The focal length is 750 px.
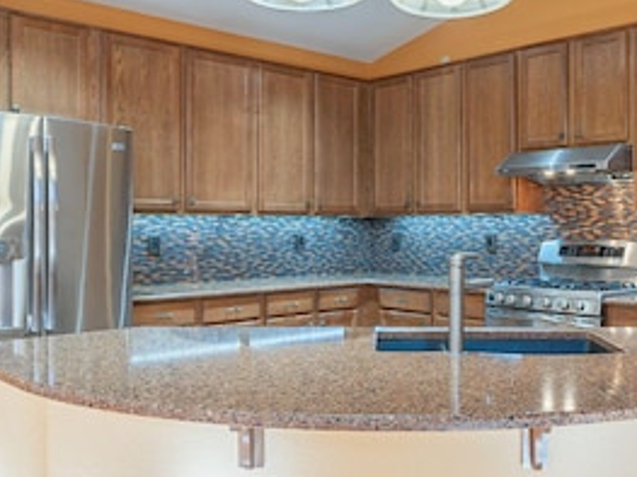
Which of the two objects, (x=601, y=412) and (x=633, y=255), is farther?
(x=633, y=255)

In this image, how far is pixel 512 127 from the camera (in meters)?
4.72

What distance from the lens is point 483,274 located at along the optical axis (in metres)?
5.29

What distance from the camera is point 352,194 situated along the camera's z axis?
18.2 feet

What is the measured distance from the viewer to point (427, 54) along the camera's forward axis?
5369 mm

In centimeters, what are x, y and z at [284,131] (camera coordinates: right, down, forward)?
(-21, -74, 518)

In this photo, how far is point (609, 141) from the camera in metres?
4.20

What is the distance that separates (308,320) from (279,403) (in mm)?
3381

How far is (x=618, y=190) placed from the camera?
4.39 metres

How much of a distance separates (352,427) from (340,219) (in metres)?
4.38

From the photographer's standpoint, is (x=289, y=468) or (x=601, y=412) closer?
(x=601, y=412)

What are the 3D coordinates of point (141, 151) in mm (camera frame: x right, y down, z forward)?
(-1023, -520, 4533)

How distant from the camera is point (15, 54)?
160 inches

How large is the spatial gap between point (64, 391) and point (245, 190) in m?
3.29

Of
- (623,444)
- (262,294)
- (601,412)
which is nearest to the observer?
(601,412)

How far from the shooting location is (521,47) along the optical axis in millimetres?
4670

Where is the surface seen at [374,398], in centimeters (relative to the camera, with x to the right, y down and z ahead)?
(13, 34, 161)

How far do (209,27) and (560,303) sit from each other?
2.85 metres

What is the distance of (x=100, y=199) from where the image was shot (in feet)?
12.7

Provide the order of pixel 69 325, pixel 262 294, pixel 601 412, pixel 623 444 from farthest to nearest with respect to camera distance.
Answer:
pixel 262 294, pixel 69 325, pixel 623 444, pixel 601 412

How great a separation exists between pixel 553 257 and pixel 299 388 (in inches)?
131

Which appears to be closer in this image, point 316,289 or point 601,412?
point 601,412

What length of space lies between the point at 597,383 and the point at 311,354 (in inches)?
31.4
